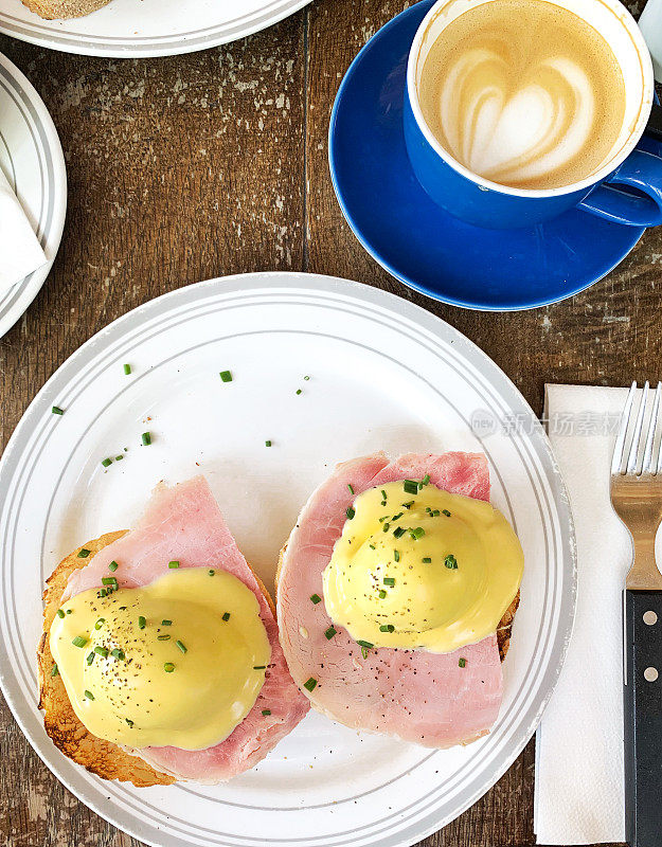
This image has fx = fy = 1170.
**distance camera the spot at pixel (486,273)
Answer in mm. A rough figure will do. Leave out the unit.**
526

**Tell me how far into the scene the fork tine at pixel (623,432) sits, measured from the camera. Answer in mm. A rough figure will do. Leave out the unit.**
558

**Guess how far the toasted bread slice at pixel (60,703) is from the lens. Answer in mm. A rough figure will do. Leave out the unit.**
540

